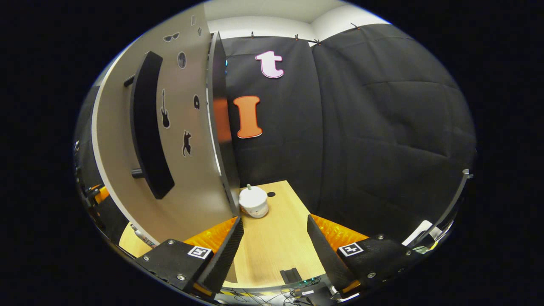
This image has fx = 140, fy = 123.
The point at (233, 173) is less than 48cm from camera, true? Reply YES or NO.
NO
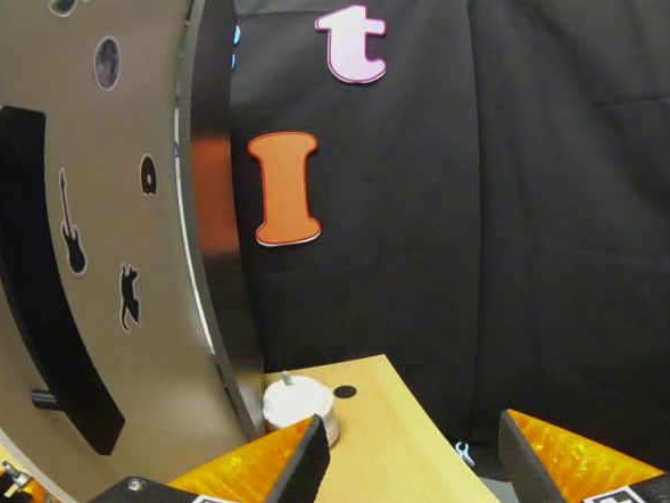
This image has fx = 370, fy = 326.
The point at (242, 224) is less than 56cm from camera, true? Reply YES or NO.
NO
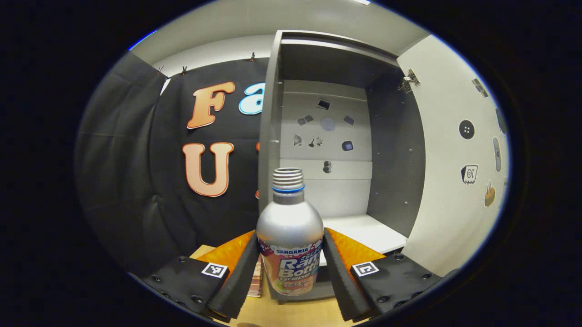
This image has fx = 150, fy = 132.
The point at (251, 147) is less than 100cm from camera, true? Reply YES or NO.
YES
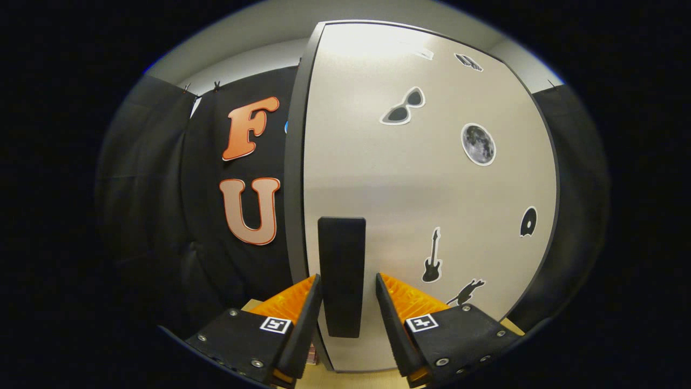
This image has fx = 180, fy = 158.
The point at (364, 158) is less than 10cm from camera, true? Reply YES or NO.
NO
